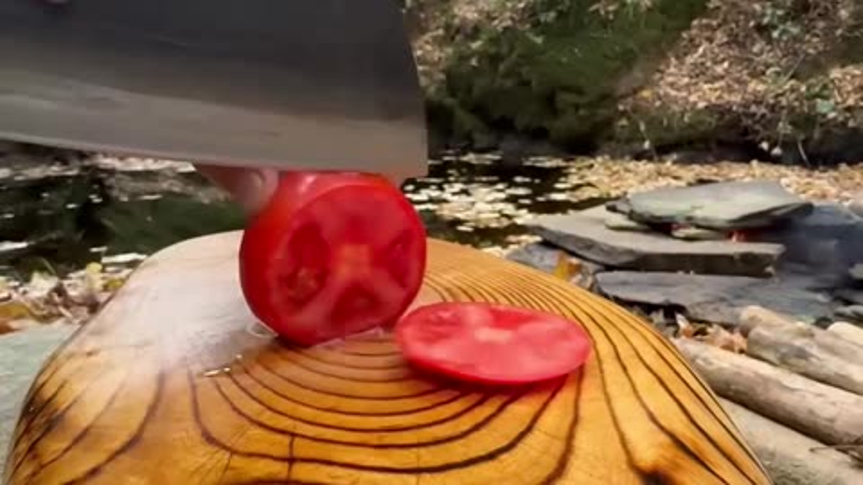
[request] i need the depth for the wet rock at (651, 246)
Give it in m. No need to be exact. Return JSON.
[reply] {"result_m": 1.8}
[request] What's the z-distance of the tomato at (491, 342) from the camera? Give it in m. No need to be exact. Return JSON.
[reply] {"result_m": 0.7}
